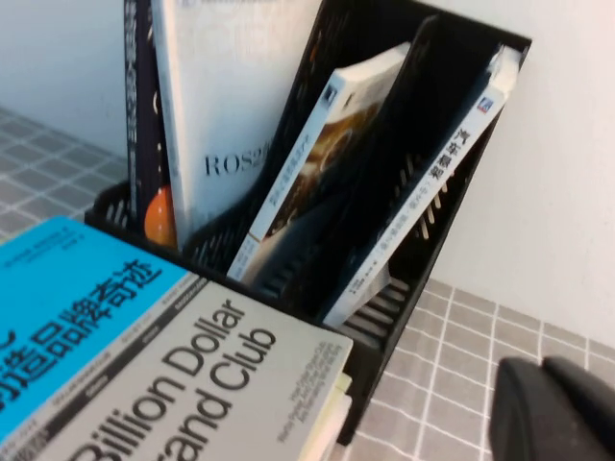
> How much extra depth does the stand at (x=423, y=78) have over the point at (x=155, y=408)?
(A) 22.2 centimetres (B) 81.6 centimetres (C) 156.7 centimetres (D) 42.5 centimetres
A
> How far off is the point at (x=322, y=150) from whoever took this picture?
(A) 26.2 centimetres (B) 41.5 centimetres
B
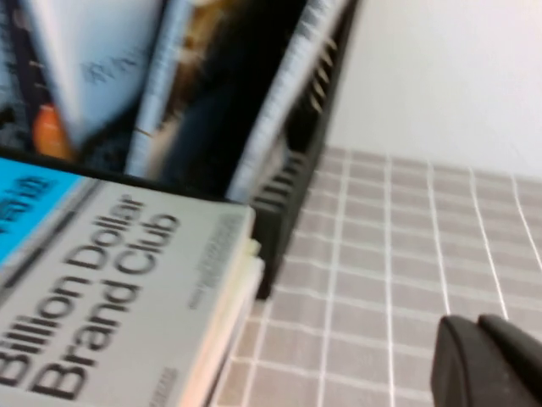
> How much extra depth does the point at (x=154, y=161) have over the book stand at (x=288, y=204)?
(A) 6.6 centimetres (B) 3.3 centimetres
A
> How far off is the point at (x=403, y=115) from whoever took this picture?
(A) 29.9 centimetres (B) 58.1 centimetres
B
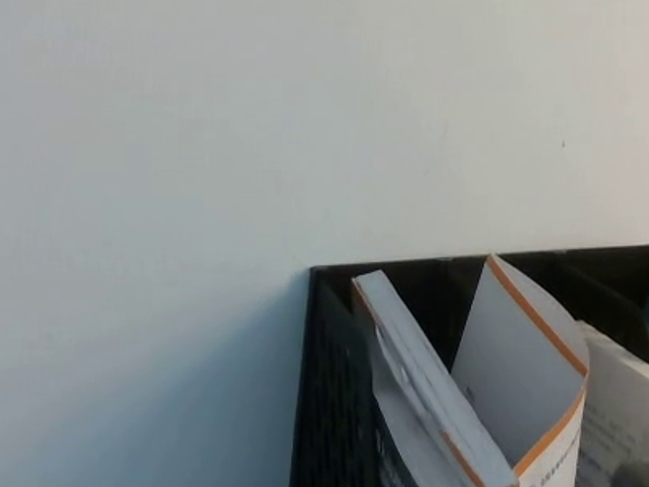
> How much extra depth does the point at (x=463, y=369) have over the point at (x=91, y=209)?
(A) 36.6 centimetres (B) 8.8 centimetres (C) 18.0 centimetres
B
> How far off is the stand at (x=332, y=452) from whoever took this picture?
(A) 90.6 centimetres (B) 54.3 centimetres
B
